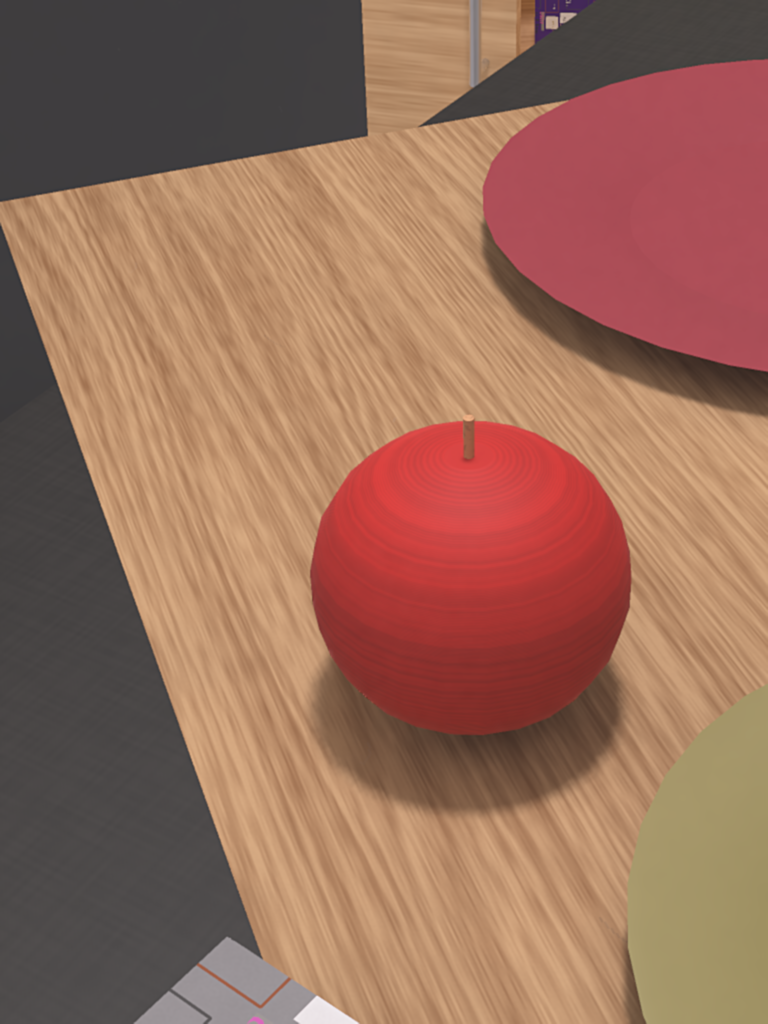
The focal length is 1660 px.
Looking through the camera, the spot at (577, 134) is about 0.646 m away.
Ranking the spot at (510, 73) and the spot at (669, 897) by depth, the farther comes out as the spot at (510, 73).
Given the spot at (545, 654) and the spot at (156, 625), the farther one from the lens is the spot at (156, 625).
